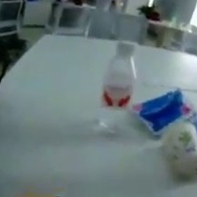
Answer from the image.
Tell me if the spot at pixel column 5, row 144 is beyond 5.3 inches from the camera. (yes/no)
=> yes
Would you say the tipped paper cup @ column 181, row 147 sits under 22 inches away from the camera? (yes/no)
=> yes
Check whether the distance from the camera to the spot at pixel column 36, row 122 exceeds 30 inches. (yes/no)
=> no
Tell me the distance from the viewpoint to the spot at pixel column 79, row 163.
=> 12 inches
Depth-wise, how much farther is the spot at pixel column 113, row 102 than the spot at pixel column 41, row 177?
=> 3 inches
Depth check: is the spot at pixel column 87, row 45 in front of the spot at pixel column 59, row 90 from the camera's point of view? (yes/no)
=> no
